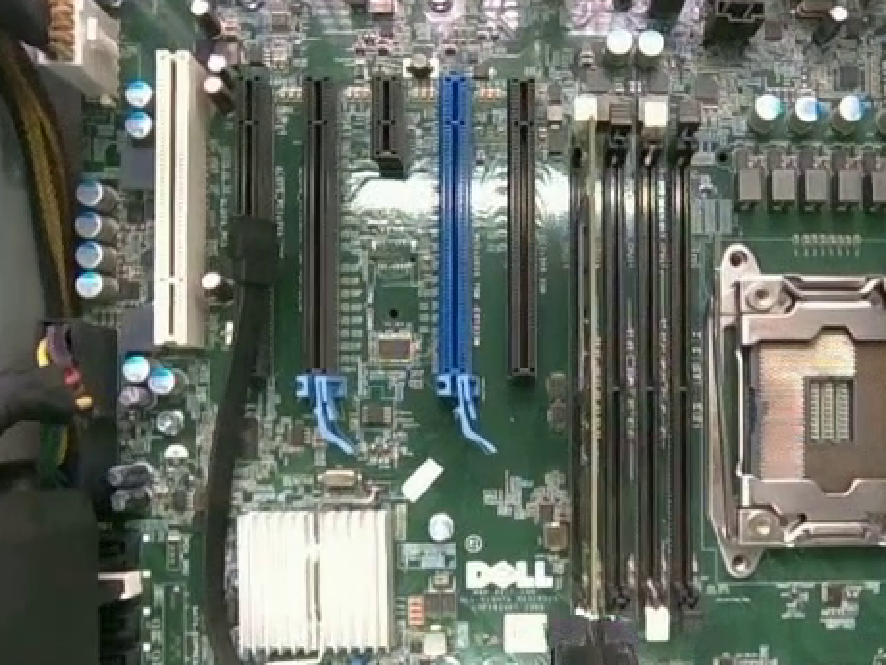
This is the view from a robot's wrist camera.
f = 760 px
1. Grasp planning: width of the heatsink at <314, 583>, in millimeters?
45 millimeters.
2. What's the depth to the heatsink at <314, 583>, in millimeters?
225 millimeters.
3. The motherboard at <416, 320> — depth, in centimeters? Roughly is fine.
23 centimeters.
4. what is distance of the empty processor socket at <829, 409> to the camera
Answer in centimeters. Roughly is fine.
24 centimeters.
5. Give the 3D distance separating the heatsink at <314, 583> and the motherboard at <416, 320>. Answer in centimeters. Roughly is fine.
8 centimeters.
